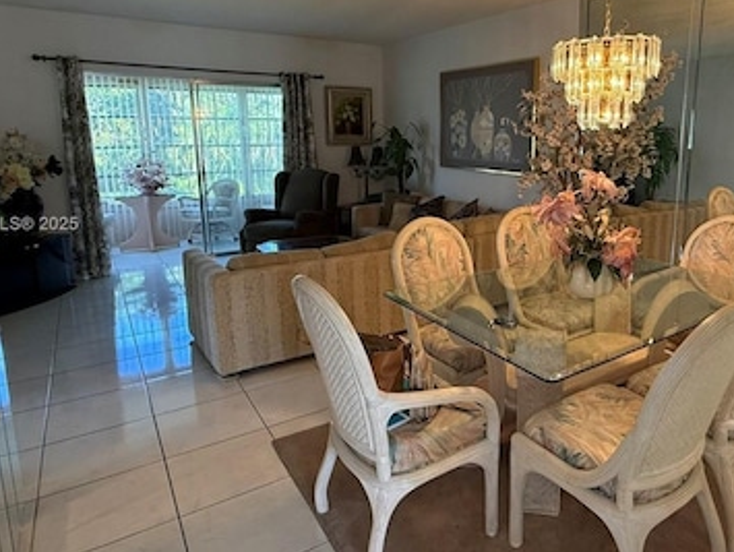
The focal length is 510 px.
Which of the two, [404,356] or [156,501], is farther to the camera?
[156,501]

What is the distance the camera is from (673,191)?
3.57 meters

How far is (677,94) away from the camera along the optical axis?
10.8 ft

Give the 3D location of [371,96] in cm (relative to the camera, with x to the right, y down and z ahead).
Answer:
(12, -238, 668)

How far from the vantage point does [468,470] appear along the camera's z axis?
2.30 meters

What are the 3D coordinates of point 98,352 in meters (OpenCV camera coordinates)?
(-1.68, 0.47, 3.91)

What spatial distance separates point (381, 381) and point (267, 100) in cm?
534

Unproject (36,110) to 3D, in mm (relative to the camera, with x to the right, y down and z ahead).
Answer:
(-2975, -1596, 5449)

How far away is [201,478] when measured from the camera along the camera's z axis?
8.10ft

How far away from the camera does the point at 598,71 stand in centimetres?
189

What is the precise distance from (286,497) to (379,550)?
64cm

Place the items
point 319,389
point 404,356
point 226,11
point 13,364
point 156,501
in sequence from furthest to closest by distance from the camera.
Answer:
point 226,11 → point 13,364 → point 319,389 → point 156,501 → point 404,356

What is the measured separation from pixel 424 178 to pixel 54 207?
3.73 m

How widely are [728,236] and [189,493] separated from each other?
8.89 ft

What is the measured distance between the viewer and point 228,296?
3.17 m

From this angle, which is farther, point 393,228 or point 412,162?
point 412,162

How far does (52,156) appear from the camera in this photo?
18.1 feet

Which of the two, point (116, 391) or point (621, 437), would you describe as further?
point (116, 391)

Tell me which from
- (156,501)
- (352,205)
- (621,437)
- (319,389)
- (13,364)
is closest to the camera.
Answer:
(621,437)

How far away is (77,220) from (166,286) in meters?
1.14

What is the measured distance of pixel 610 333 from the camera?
6.02 ft

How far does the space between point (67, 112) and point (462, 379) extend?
496 cm

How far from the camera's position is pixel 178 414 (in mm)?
3009
